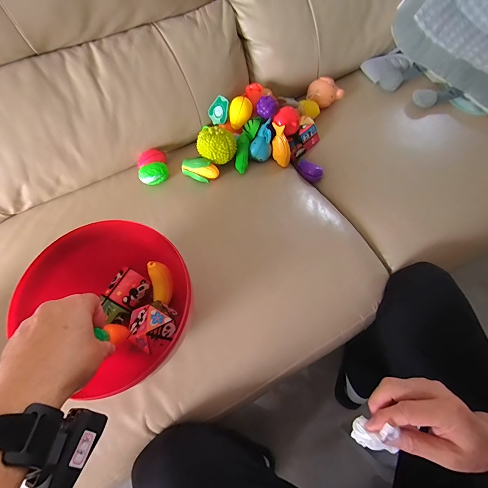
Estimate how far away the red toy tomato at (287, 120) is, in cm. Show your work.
Edges: (279, 110), (298, 130)
Real size ≈ 5.9 cm
Size in the image = √((298 - 279)² + (130 - 110)²) = 28 px
Focal length ≈ 280 px
Depth = focal length × real size / size in the image = 280 × 5.9 / 28 = 59.0 cm
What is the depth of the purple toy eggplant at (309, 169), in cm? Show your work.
Edges: (297, 162), (321, 178)
Real size ≈ 6.4 cm
Size in the image = √((321 - 297)² + (178 - 162)²) = 29 px
Depth = focal length × real size / size in the image = 280 × 6.4 / 29 = 61.8 cm
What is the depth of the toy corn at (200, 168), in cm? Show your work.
Edges: (182, 161), (218, 177)
Real size ≈ 7.9 cm
Size in the image = √((218 - 182)² + (177 - 161)²) = 39 px
Depth = focal length × real size / size in the image = 280 × 7.9 / 39 = 56.7 cm
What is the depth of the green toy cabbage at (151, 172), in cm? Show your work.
Edges: (137, 173), (169, 173)
Real size ≈ 6.4 cm
Size in the image = 169 - 137 = 32 px
Depth = focal length × real size / size in the image = 280 × 6.4 / 32 = 56.0 cm
